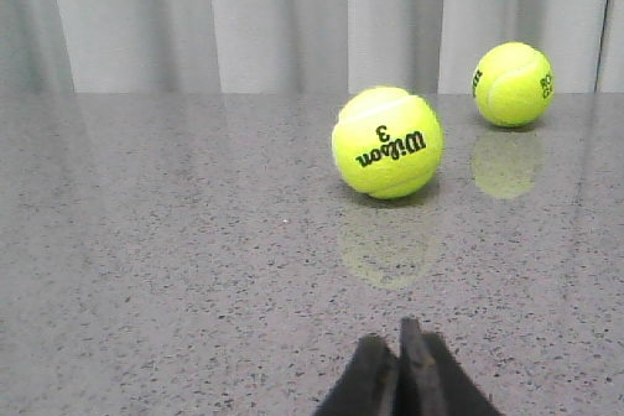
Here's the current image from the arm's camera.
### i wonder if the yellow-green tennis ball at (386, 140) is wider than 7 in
no

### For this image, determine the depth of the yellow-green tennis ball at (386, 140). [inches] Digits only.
14.4

